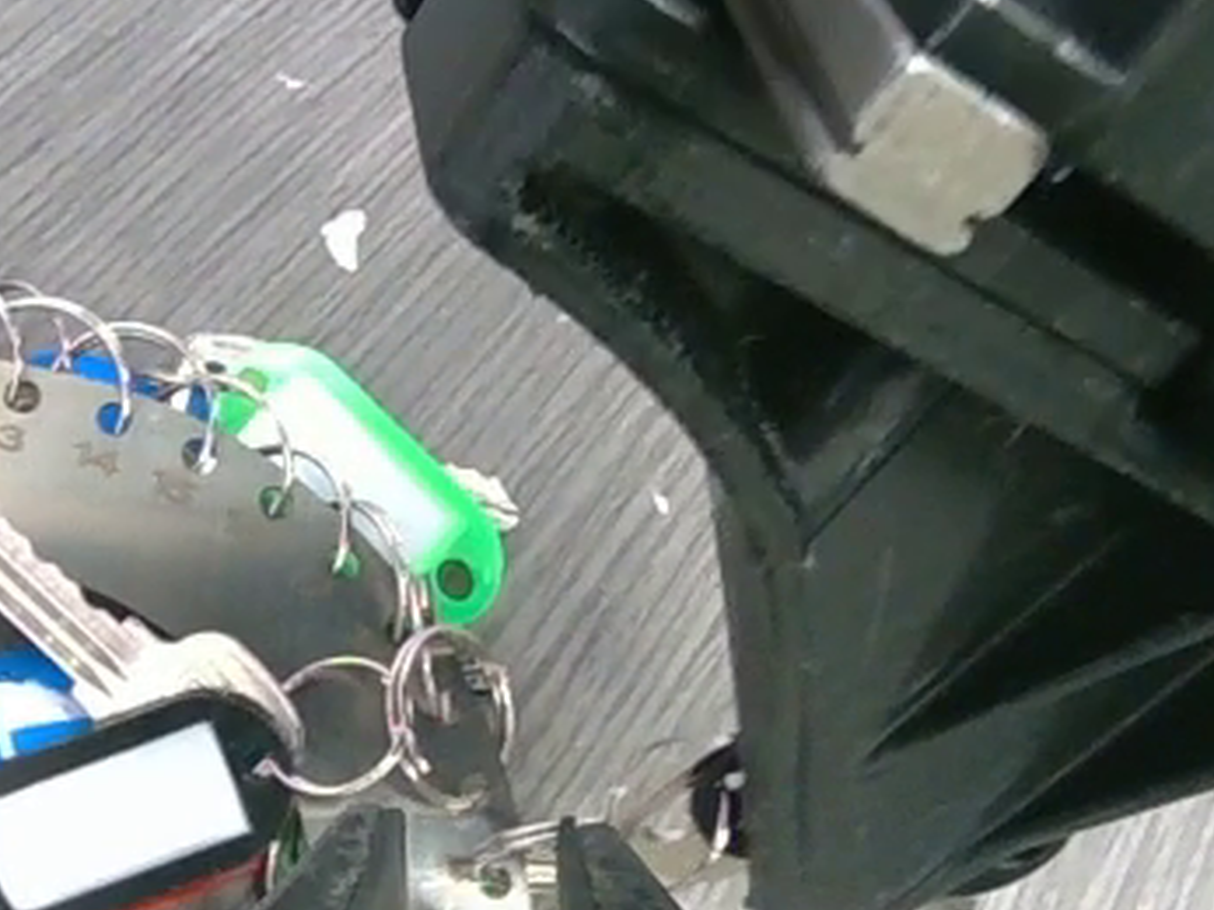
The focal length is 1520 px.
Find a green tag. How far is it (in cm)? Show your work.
Pixel: (320, 404)
Edge pixels: (220, 343), (499, 586)
Apparent size = sqrt((499 - 220)^2 + (586 - 343)^2) = 370 px
True size ≈ 5.2 cm
Distance from the camera = focal length * true size / apparent size = 1520 * 5.2 / 370 = 21.4 cm
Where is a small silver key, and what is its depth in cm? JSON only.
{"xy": [124, 666], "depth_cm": 18.2}
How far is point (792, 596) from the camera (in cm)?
11.9
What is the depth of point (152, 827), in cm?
17.7
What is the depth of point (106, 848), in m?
0.175
